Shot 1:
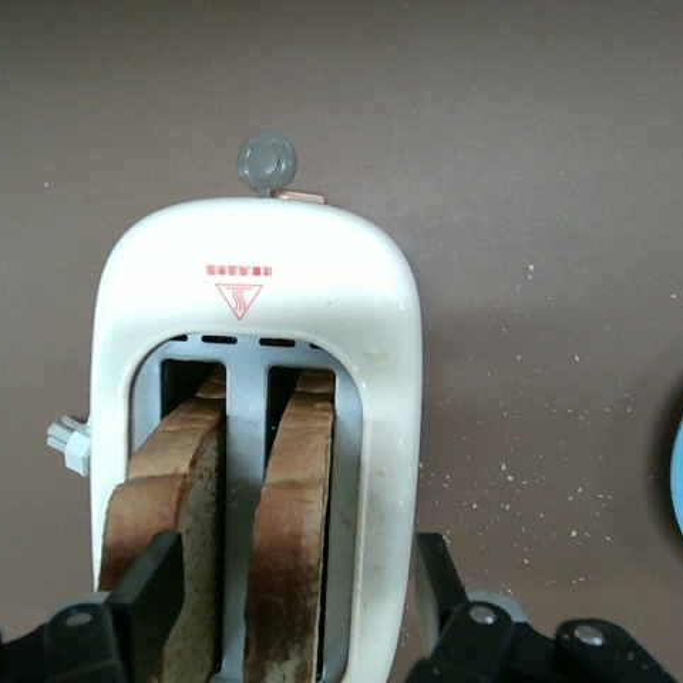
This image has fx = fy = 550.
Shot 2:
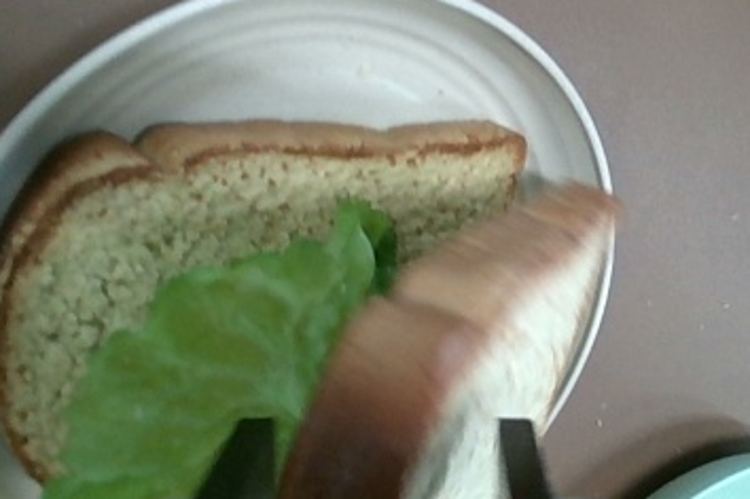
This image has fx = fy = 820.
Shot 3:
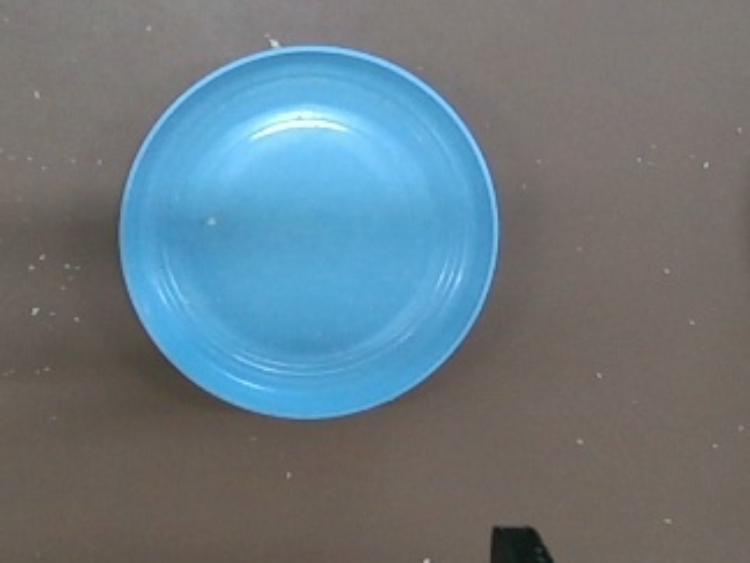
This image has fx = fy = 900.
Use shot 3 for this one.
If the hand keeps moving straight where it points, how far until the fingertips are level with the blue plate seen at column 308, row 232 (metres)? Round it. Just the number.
0.33
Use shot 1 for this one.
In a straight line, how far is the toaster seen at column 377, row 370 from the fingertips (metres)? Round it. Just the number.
0.07
